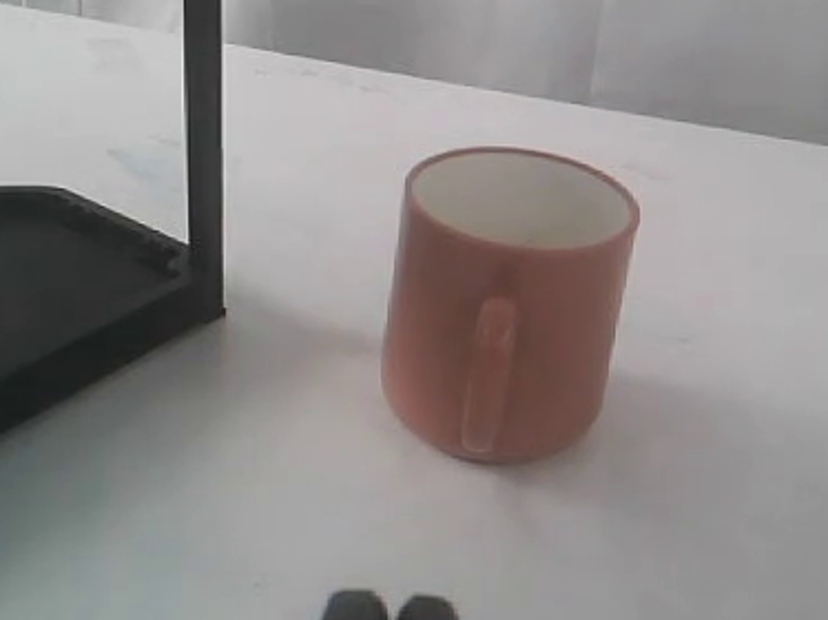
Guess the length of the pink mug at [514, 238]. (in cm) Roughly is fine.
11 cm
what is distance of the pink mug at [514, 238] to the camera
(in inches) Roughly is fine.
14 in
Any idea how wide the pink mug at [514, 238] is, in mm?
80 mm
